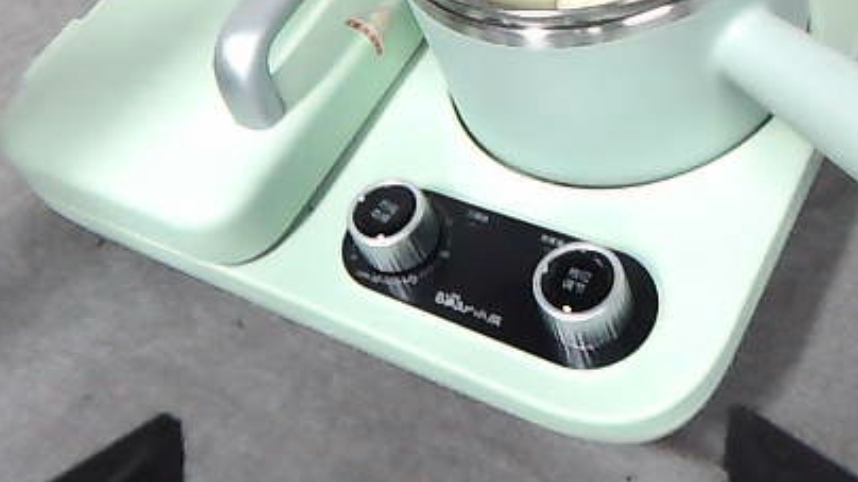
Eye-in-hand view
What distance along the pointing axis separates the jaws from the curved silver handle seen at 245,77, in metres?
About 0.275m, forward only.
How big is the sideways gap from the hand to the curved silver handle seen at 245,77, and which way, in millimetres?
About 84mm to the left, I think.
